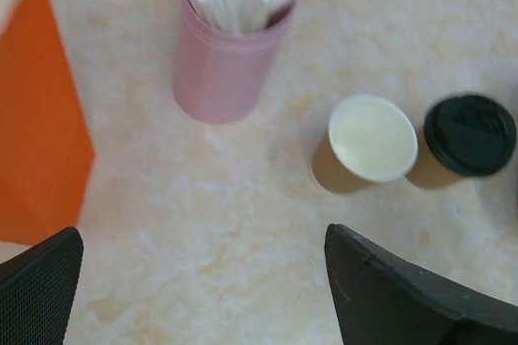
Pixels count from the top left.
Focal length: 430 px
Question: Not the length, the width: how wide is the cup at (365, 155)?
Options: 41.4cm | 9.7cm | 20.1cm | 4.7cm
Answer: 9.7cm

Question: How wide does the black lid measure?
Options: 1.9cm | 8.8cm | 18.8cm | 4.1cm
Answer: 8.8cm

